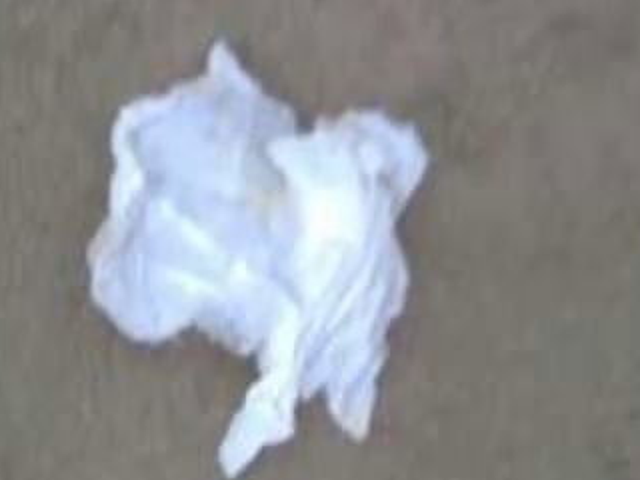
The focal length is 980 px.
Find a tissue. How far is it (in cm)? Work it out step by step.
Location: (261, 241)
Edge pixels: (96, 233), (404, 296)
Size in the image = √((404 − 96)² + (296 − 233)²) = 314 px
Actual size ≈ 10.2 cm
Depth = focal length × actual size ÷ size in the image = 980 × 10.2 ÷ 314 = 31.8 cm
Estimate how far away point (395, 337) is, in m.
0.333
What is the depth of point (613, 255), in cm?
34.4
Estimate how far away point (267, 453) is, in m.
0.322
